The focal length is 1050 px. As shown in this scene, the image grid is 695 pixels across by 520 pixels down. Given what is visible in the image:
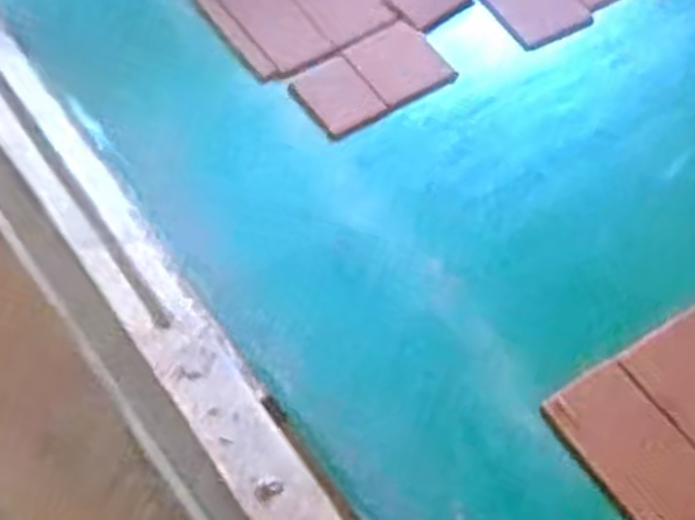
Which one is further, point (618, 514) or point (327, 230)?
point (327, 230)

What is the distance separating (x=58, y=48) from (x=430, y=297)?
14.84 inches

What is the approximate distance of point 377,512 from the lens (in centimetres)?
70.5

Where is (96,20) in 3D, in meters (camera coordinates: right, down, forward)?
(-0.216, -0.206, 0.898)

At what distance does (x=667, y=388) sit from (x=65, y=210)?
0.457m

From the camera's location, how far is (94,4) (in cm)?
90.3

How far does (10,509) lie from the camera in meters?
1.451

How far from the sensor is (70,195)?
30.07 inches

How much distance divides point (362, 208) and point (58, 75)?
0.278m

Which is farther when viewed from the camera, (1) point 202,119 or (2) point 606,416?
(1) point 202,119

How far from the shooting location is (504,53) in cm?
93.0

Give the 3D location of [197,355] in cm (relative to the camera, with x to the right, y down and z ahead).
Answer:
(-10.2, 6.5, 70.9)

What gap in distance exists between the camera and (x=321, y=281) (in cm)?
80.9

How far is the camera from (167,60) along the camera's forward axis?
35.13 inches

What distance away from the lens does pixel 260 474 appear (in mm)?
676

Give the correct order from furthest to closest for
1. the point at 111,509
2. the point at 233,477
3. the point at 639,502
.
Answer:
the point at 111,509
the point at 639,502
the point at 233,477

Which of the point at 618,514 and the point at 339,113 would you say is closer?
the point at 618,514

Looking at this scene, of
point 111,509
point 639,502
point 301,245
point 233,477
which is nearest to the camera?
point 233,477

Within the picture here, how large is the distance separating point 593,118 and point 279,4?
291 mm

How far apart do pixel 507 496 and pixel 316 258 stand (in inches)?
9.07

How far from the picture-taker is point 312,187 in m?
0.849

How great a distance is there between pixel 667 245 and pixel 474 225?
0.150 meters

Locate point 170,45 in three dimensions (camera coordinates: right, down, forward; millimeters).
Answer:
(-152, -184, 900)
